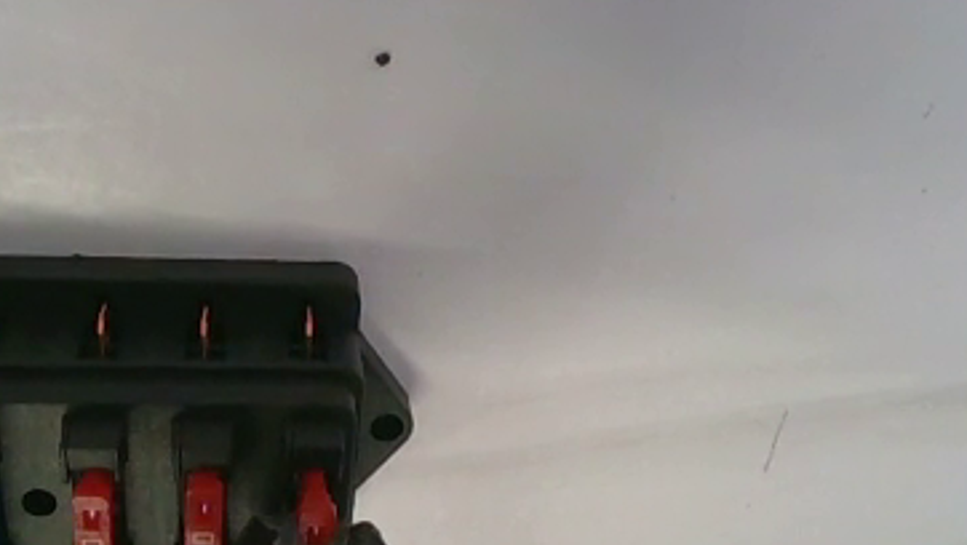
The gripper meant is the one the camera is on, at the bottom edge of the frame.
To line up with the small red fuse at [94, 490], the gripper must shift left.
